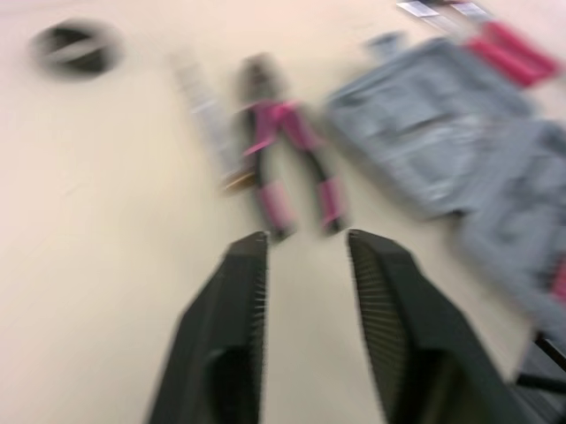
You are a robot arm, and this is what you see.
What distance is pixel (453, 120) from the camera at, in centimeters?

About 26.1 cm

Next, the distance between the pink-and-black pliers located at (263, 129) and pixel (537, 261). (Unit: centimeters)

About 18.7 cm

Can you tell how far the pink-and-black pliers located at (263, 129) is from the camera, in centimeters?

About 21.8 cm

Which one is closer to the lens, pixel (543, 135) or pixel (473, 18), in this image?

Pixel (543, 135)

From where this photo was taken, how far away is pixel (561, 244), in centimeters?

About 21.7 cm

